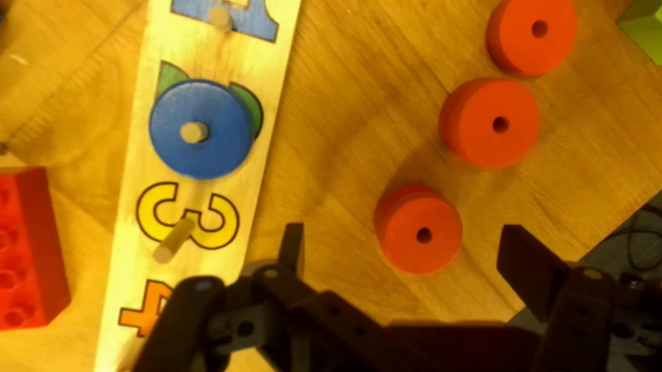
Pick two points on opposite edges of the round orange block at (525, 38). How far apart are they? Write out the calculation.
Actual span ≈ 3.7 cm
Edges: (487, 38), (575, 38)
Apparent span = 575 − 487 = 88 px
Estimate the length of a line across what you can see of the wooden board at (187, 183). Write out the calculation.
Actual span ≈ 5.3 cm
Edges: (124, 173), (258, 195)
Apparent span = √((258 − 124)² + (195 − 173)²) = 136 px
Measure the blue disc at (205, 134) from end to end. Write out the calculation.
Actual span ≈ 3.7 cm
Edges: (163, 92), (237, 166)
Apparent span = √((237 − 163)² + (166 − 92)²) = 105 px
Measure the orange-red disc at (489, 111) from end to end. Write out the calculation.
Actual span ≈ 3.6 cm
Edges: (489, 79), (489, 167)
Apparent span = 167 − 79 = 88 px
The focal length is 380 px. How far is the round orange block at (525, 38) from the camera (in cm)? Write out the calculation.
Depth = focal length × actual span ÷ apparent span = 380 × 3.7 ÷ 88 = 16.0 cm
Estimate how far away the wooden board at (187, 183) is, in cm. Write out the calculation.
Depth = focal length × actual span ÷ apparent span = 380 × 5.3 ÷ 136 = 14.8 cm
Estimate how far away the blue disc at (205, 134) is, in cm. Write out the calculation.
Depth = focal length × actual span ÷ apparent span = 380 × 3.7 ÷ 105 = 13.4 cm
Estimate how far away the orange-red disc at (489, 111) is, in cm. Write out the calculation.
Depth = focal length × actual span ÷ apparent span = 380 × 3.6 ÷ 88 = 15.5 cm
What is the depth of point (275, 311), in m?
0.105
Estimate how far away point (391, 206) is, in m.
0.166
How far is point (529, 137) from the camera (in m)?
0.160
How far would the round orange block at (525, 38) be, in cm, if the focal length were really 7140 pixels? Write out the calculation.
Depth = focal length × actual span ÷ apparent span = 7140 × 3.7 ÷ 88 = 300.2 cm
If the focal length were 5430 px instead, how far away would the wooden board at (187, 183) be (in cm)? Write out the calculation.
Depth = focal length × actual span ÷ apparent span = 5430 × 5.3 ÷ 136 = 211.6 cm
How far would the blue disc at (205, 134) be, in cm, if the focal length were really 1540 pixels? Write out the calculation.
Depth = focal length × actual span ÷ apparent span = 1540 × 3.7 ÷ 105 = 54.3 cm
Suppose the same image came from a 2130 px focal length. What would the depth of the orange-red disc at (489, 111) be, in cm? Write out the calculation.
Depth = focal length × actual span ÷ apparent span = 2130 × 3.6 ÷ 88 = 87.1 cm
